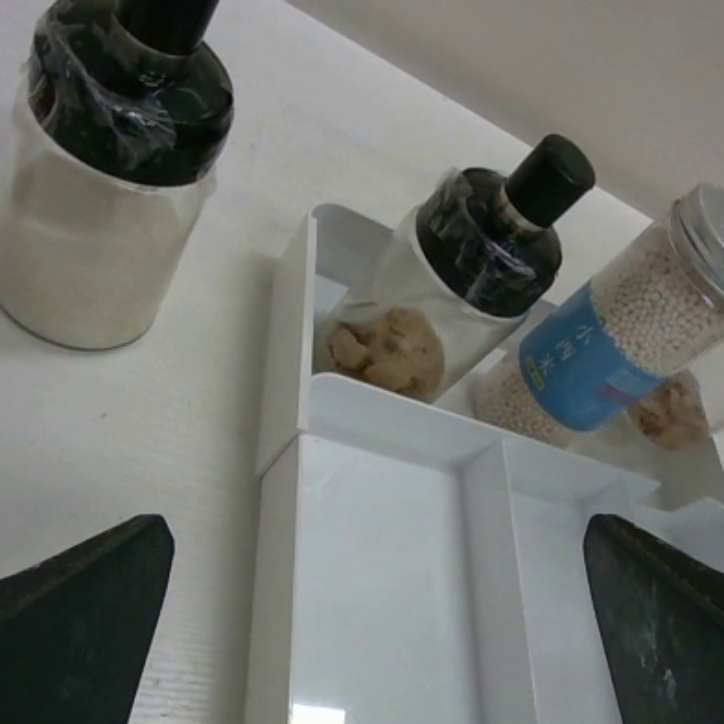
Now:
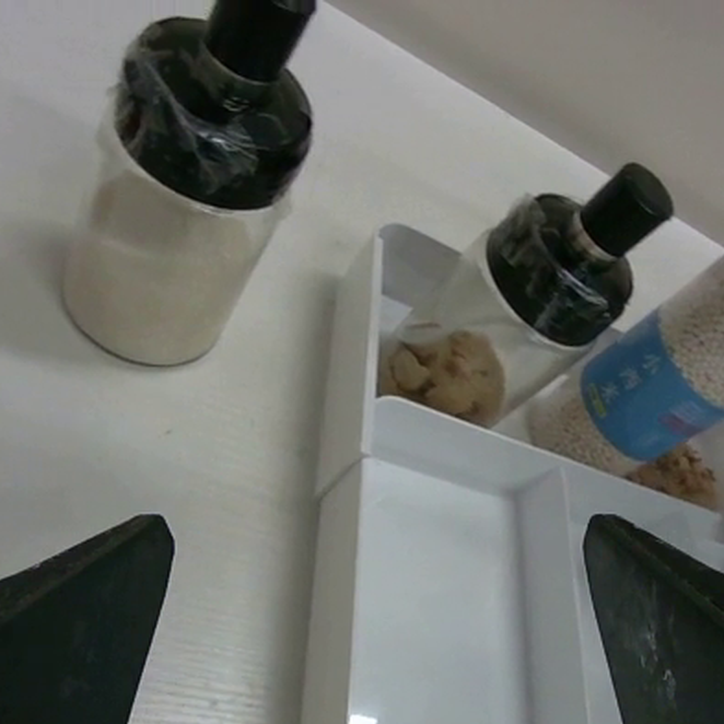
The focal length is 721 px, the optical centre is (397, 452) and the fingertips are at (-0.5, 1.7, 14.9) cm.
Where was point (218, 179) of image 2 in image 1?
[137, 154]
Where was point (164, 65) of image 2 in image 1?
[75, 39]
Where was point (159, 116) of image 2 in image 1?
[72, 91]
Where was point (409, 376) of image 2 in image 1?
[348, 355]
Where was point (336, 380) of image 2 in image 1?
[274, 361]
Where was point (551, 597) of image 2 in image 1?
[495, 569]
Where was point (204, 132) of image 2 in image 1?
[119, 106]
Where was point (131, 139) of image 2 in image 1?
[46, 115]
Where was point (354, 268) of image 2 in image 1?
[291, 248]
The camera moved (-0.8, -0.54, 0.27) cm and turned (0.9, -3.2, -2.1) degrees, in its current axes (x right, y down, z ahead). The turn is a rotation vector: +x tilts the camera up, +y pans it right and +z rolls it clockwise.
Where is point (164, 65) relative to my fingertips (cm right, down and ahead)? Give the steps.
In image 1: (75, 39)
Lens distortion: small
Without the rotation = (75, 39) rotated by (-0.9, 3.2, 2.1) degrees = (139, 52)
Parallax in x = 139 − 164 = -25 px
Pixels from centre = 139 − 397 = -258 px
Depth = (focal length × move right − pixels from centre × move ahead) / parallax = (721 × (-0.8) − (-258) × 0.27) / (-25) = (-576.8 − (-69.66)) / (-25) = -507.14 / (-25) = 20.3 cm
Right of the camera = (x − centre x) × depth / focal length = (164 − 397) × 20.3 / 721 = -6.6 cm
Down from the camera = (y − centre y) × depth / focal length = (65 − 452) × 20.3 / 721 = -10.9 cm
From the fingertips = (right, down, depth) − fingertips = (-6.6, -10.9, 20.3) − (-0.5, 1.7, 14.9) = (-6.1, -12.6, 5.4) cm
If I closed now, would that point be between the fingertips? no
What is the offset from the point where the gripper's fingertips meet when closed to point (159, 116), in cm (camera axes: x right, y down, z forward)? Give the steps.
In image 1: (72, 91)
Lens distortion: small
Without the rotation = (72, 91) rotated by (-0.9, 3.2, 2.1) degrees = (134, 102)
Parallax in x = 134 − 159 = -25 px
Pixels from centre = 134 − 397 = -263 px
Depth = (focal length × move right − pixels from centre × move ahead) / parallax = (721 × (-0.8) − (-263) × 0.27) / (-25) = (-576.8 − (-71.01)) / (-25) = -505.79 / (-25) = 20.2 cm
Right of the camera = (x − centre x) × depth / focal length = (159 − 397) × 20.2 / 721 = -6.7 cm
Down from the camera = (y − centre y) × depth / focal length = (116 − 452) × 20.2 / 721 = -9.4 cm
From the fingertips = (right, down, depth) − fingertips = (-6.7, -9.4, 20.2) − (-0.5, 1.7, 14.9) = (-6.2, -11.1, 5.3) cm
If I closed now, would that point be between the fingertips? no
